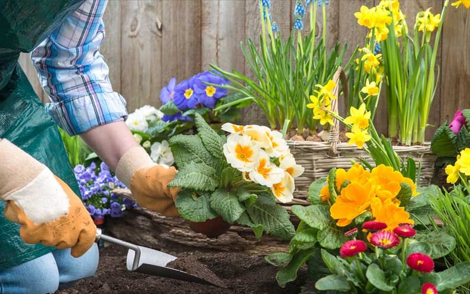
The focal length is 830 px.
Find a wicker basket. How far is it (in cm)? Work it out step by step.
Pixel: (344, 154)
Edges: (294, 156), (430, 151)
Size in the image = √((430 − 294)² + (156 − 151)²) = 136 px
True size ≈ 34.2 cm
Depth = focal length × true size ÷ size in the image = 830 × 34.2 ÷ 136 = 208.7 cm
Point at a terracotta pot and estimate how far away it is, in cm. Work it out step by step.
Pixel: (210, 227)
Edges: (189, 227), (231, 225)
Size in the image = √((231 − 189)² + (227 − 225)²) = 42 px
True size ≈ 8.7 cm
Depth = focal length × true size ÷ size in the image = 830 × 8.7 ÷ 42 = 171.9 cm
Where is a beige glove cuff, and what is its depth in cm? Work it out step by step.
Pixel: (132, 164)
Edges: (118, 178), (146, 151)
Size in the image = √((146 − 118)² + (178 − 151)²) = 39 px
True size ≈ 8.7 cm
Depth = focal length × true size ÷ size in the image = 830 × 8.7 ÷ 39 = 185.2 cm
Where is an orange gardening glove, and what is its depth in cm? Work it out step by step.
Pixel: (148, 181)
Edges: (124, 153), (177, 215)
Size in the image = √((177 − 124)² + (215 − 153)²) = 82 px
True size ≈ 17.6 cm
Depth = focal length × true size ÷ size in the image = 830 × 17.6 ÷ 82 = 178.1 cm
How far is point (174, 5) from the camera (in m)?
2.832
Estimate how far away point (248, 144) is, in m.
1.597
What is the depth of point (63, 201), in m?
1.572
